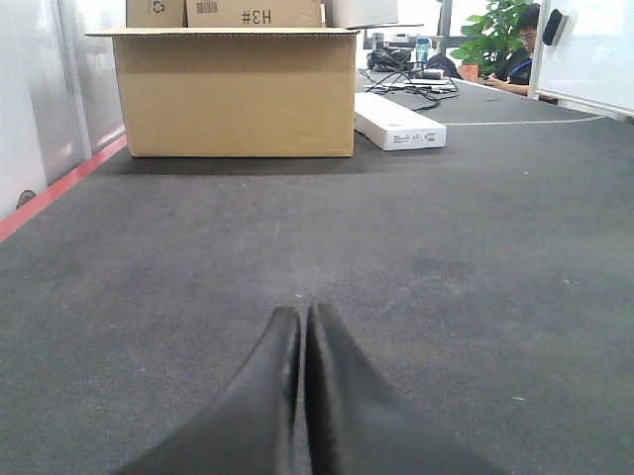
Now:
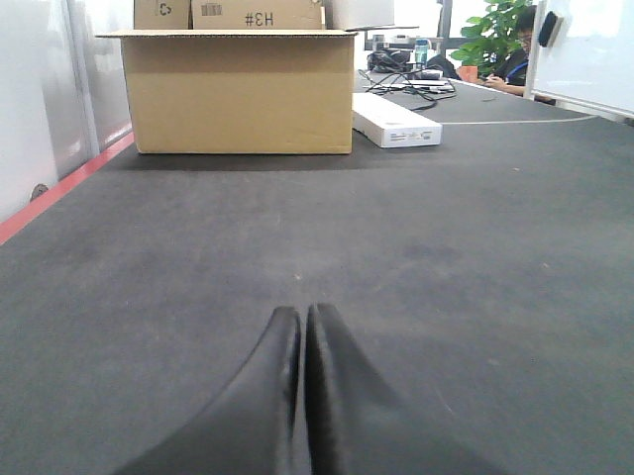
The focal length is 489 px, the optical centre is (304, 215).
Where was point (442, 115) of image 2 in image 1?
[445, 115]
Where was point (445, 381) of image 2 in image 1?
[465, 421]
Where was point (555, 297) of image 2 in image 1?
[579, 319]
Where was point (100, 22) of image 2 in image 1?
[92, 20]
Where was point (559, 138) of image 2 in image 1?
[567, 139]
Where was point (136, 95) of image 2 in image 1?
[128, 96]
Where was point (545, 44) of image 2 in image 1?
[549, 42]
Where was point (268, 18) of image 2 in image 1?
[266, 15]
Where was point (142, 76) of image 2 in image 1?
[135, 76]
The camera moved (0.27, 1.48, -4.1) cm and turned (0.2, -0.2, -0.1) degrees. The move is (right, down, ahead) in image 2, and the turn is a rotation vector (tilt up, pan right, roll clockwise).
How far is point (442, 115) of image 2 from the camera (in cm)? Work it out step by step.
In image 1: (445, 115)
Lens distortion: small
With the camera's turn undone = (445, 115) rotated by (-0.2, 0.2, 0.1) degrees = (447, 117)
Disparity in x = 447 - 442 = 5 px, too small to triangulate
Depth ≈ 149.1 cm
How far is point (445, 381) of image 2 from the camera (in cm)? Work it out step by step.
In image 1: (465, 421)
Lens distortion: small
With the camera's turn undone = (465, 421) rotated by (-0.2, 0.2, 0.1) degrees = (467, 424)
Disparity in y = 424 - 381 = 43 px
Pixels from centre = 424 - 215 = 209 px
Depth = (focal length * move down - pixels from centre * move ahead) / disparity = (489 * 1.48 - 209 * (-4.1)) / 43 = (723.72 - (-856.9)) / 43 = 1580.62 / 43 = 36.8 cm
